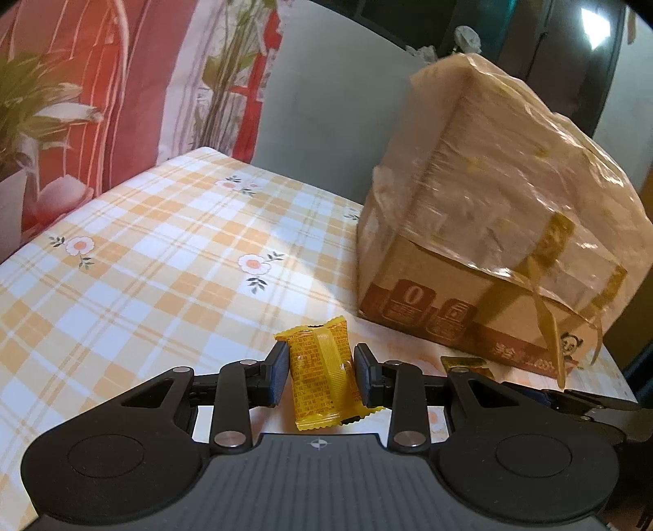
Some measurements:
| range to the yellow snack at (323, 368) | 14.9 centimetres |
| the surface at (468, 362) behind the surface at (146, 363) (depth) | 9.2 centimetres |
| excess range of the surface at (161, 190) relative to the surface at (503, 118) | 17.9 centimetres |
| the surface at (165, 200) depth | 31.3 centimetres |
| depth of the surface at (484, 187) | 17.7 centimetres |
